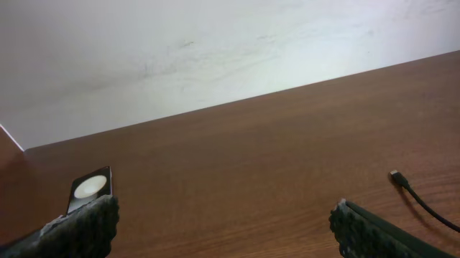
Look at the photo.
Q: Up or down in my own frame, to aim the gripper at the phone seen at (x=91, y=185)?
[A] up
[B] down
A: B
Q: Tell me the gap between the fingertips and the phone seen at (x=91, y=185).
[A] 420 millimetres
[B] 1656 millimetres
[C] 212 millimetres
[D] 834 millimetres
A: A
